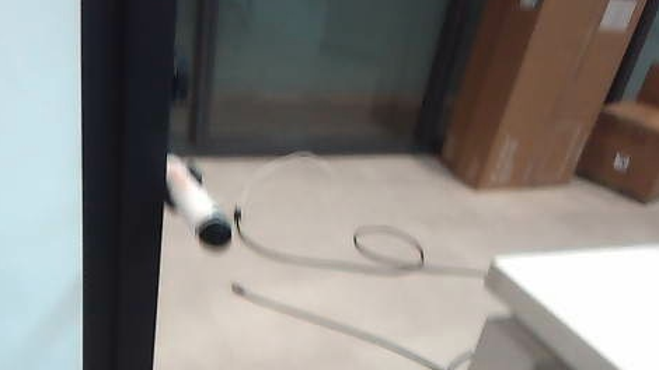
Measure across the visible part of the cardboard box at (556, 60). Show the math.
True span: about 58.5 cm
Edge pixels: (479, 29), (610, 82)
Apparent span = sqrt((610 - 479)^2 + (82 - 29)^2) = 141 px
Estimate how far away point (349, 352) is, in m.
1.600
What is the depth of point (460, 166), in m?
2.711
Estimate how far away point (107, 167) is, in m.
0.292
